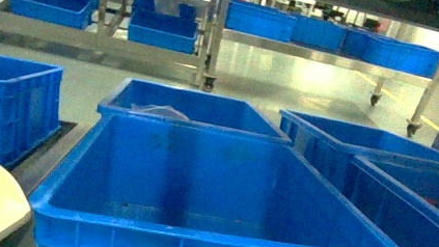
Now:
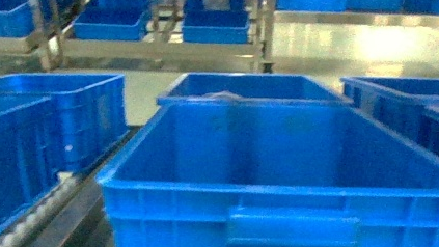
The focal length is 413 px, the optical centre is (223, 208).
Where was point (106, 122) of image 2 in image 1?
[37, 116]
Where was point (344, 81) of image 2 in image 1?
[282, 113]
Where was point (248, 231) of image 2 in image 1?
out of view
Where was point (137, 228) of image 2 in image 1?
out of view
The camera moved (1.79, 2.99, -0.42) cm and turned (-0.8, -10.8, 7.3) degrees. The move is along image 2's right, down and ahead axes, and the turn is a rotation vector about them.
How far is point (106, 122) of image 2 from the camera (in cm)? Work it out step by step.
Same point in image 1: (37, 116)
Lens distortion: small
Corrected for the turn = (37, 116) rotated by (0.8, 10.8, -7.3) degrees = (114, 134)
Disparity in y = 134 - 122 = 12 px
Pixels from centre = 134 - 208 = -74 px
Depth = (focal length * move down - pixels from centre * move ahead) / disparity = (413 * 2.99 - (-74) * (-0.42)) / 12 = (1234.87 - 31.08) / 12 = 1203.79 / 12 = 100.3 cm
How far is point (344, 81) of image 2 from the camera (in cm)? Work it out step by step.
Same point in image 1: (282, 113)
Lens distortion: small
Corrected for the turn = (282, 113) rotated by (0.8, 10.8, -7.3) degrees = (351, 90)
Disparity in y = 90 - 81 = 9 px, too small to triangulate
Depth ~ 111.0 cm
